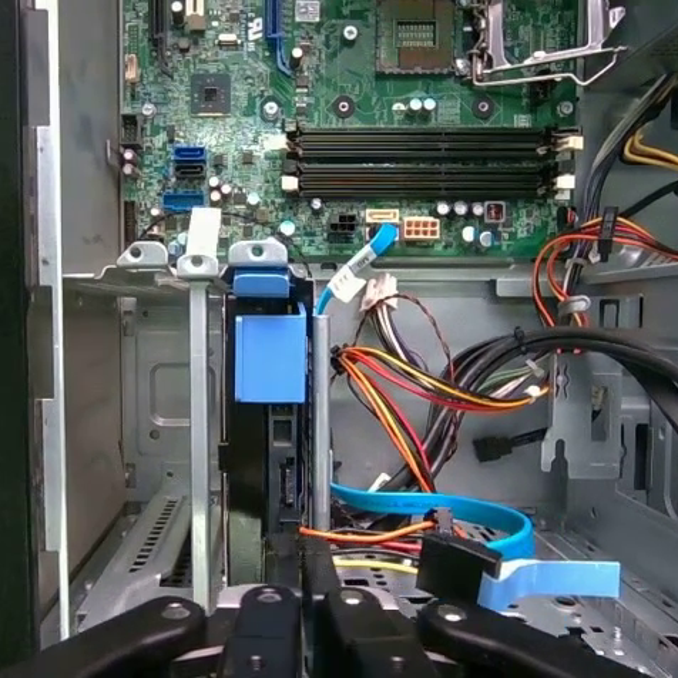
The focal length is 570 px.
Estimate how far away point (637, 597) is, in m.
0.239
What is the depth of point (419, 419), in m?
0.313
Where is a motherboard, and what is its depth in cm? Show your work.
Location: (326, 116)
Endpoints: (121, 127), (571, 127)
Apparent size = 571 - 121 = 450 px
Actual size ≈ 23.7 cm
Distance = focal length * actual size / apparent size = 570 * 23.7 / 450 = 30.0 cm
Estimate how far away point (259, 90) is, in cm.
30.3
